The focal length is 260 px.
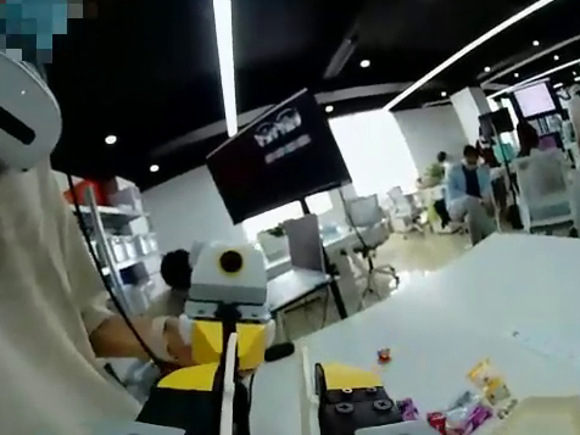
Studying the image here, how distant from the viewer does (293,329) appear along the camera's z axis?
8.206ft

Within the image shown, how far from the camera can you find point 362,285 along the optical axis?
2814 millimetres

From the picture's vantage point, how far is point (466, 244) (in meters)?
2.812

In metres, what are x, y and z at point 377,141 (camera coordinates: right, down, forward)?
(1.833, -1.607, 5.054)

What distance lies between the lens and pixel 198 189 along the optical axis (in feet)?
14.758

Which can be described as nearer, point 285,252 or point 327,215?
point 285,252

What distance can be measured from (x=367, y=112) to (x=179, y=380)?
581.7 cm

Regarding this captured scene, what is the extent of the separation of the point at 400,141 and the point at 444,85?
5.869 feet

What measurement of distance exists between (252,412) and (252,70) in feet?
12.003

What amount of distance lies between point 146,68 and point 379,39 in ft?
10.094

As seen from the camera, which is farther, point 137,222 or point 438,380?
point 137,222

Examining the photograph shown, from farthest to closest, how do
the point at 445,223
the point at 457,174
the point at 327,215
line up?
1. the point at 327,215
2. the point at 445,223
3. the point at 457,174

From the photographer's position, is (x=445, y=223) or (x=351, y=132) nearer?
(x=445, y=223)

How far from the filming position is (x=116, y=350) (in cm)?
28.4

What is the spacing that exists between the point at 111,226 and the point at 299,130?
288.8cm

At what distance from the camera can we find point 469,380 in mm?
320

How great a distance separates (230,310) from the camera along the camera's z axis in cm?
22.5

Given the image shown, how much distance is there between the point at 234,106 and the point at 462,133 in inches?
219.76

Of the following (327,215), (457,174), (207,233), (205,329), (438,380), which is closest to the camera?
(205,329)

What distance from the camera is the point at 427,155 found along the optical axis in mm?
5068

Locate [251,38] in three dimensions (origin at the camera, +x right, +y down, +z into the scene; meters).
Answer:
(-0.386, -2.087, 2.431)

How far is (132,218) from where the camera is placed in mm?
2794

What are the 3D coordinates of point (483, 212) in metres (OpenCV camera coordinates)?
(1.741, -0.096, 1.846)
